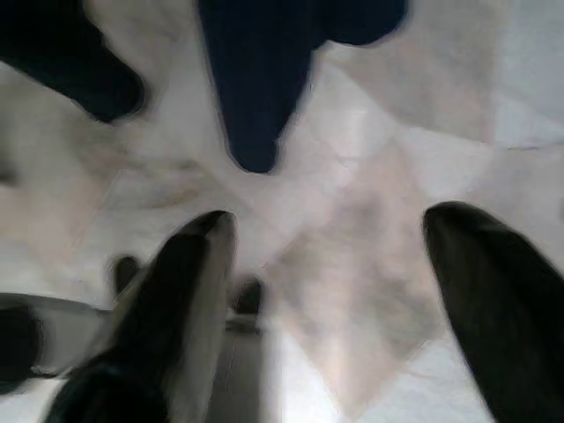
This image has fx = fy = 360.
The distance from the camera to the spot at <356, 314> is 649 mm.
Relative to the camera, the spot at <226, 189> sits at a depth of 663 mm.
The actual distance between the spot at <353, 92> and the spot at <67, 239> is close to 606 mm.
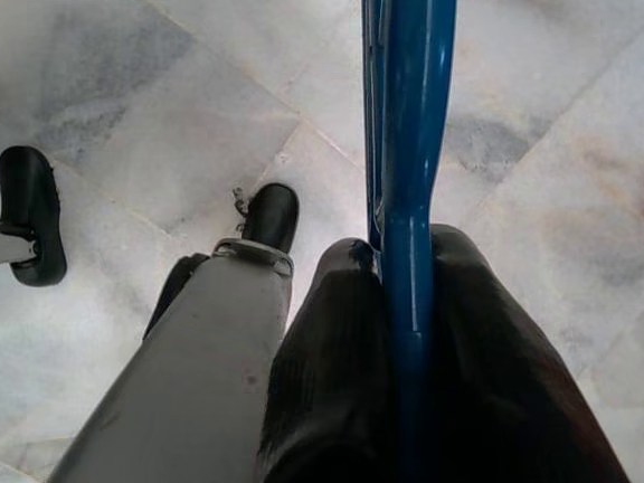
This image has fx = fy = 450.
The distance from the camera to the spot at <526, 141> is 653 mm.
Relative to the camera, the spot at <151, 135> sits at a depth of 608 mm.
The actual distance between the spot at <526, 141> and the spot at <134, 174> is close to 555 mm.
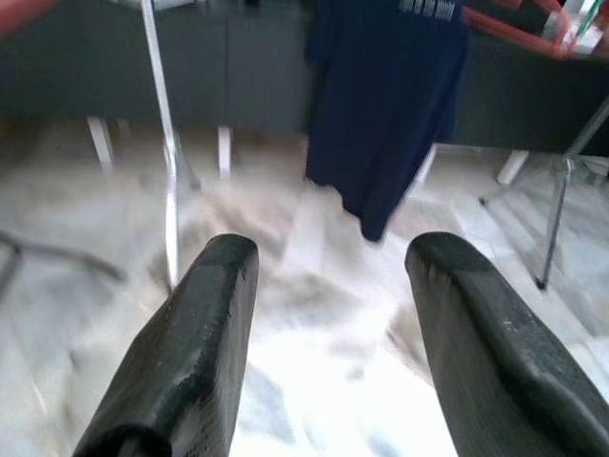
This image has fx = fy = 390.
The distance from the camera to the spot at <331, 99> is 960 mm.
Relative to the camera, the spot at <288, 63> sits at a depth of 1008 mm.
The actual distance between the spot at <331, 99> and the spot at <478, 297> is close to 953 mm.
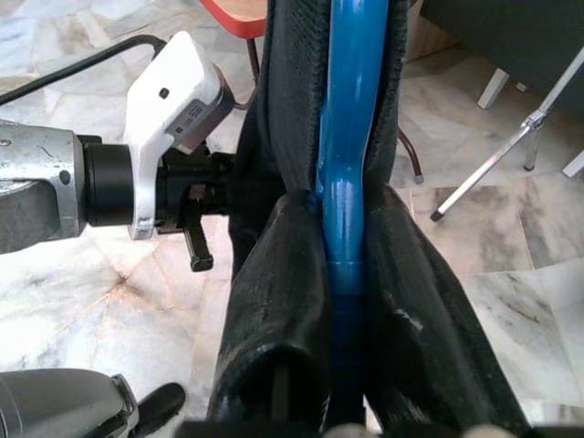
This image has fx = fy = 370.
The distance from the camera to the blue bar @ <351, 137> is 69 mm.
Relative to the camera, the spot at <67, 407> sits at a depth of 360 mm.
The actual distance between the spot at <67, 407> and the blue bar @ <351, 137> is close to 424 mm.
